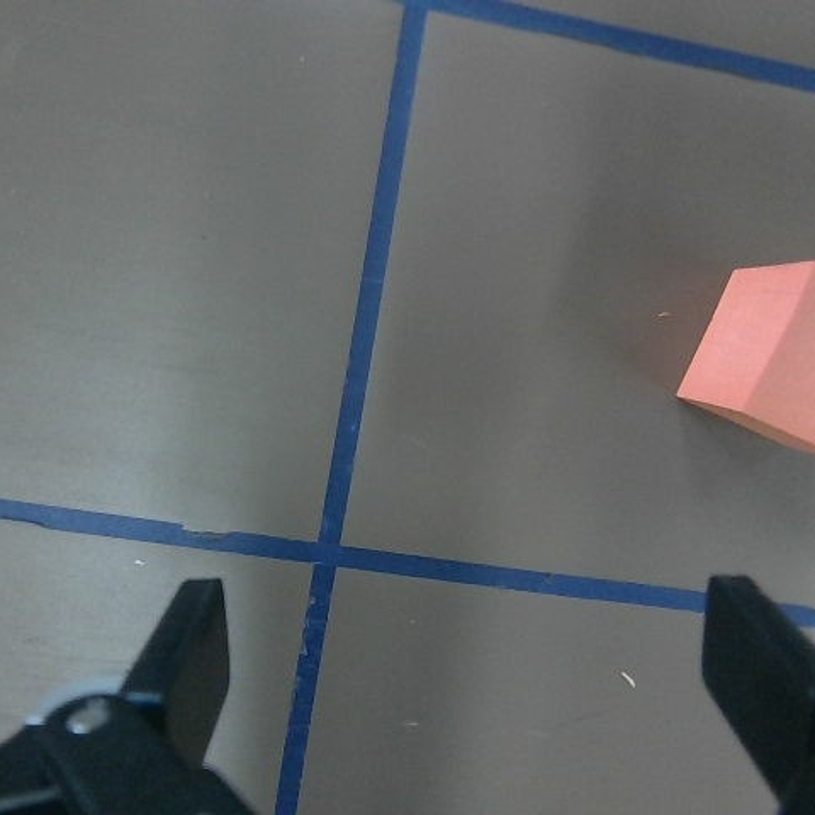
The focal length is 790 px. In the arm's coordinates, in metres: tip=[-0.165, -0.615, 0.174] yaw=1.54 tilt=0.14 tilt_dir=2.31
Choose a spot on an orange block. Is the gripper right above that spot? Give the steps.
Orange block: pixel (803, 360)
Going straight down, the gripper lands at: (398, 447)
Gap right in the image ≈ 0.148 m
Gap up in the image ≈ 0.038 m
Image right, in the arm's axes = (cos(yaw), sin(yaw)) = (cos(1.54), sin(1.54)) = (0.031, 1.000)
Image up, in the arm's axes = (-sin(yaw), cos(yaw)) = (-1.000, 0.031)
Move = gap right × image right + gap up × image up = 0.148 × (0.031, 1.000) + 0.038 × (-1.000, 0.031) = (-0.033, 0.149) m
Target = tip + move = (-0.165, -0.615) + (-0.033, 0.149) = (-0.198, -0.466) m
Length of the move = √((-0.033)² + 0.149²) = 0.153 m
Lined up (within 0.02 m)? 0.153 ≥ 0.02, so no
